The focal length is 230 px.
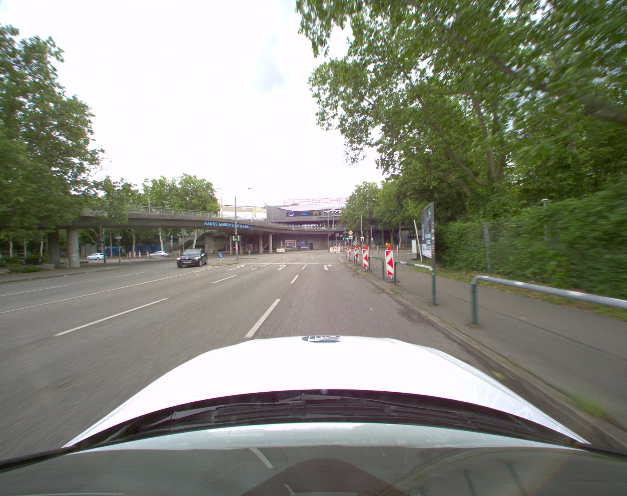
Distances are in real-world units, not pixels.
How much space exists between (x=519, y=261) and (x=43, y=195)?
26082 millimetres

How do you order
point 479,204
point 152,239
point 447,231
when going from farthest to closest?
point 152,239 → point 479,204 → point 447,231

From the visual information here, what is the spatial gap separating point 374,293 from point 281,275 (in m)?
6.35

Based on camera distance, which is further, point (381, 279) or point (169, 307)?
point (381, 279)

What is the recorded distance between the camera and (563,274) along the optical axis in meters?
6.07

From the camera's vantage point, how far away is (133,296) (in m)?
7.57

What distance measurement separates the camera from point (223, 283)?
9.96 metres

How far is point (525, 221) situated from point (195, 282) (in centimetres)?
1237

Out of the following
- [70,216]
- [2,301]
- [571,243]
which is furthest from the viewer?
[70,216]

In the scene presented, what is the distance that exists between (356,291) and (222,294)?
14.4ft

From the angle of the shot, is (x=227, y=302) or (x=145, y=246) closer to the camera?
(x=227, y=302)

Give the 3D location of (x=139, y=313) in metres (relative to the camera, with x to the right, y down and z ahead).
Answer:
(-4.16, 1.54, 5.48)

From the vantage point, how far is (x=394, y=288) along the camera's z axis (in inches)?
307

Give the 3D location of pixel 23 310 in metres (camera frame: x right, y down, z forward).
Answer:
(-7.77, 1.66, 6.20)

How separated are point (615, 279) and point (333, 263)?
58.1 feet

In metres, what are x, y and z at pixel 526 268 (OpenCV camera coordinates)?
(6.28, 0.66, 7.05)

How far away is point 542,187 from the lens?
28.2 meters

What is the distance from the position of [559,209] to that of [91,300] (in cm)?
1340

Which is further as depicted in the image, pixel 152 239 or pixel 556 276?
pixel 152 239

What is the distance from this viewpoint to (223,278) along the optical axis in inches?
459

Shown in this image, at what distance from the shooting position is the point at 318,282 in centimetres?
1010

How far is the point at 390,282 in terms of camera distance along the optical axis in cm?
898

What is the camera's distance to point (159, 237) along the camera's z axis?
198ft
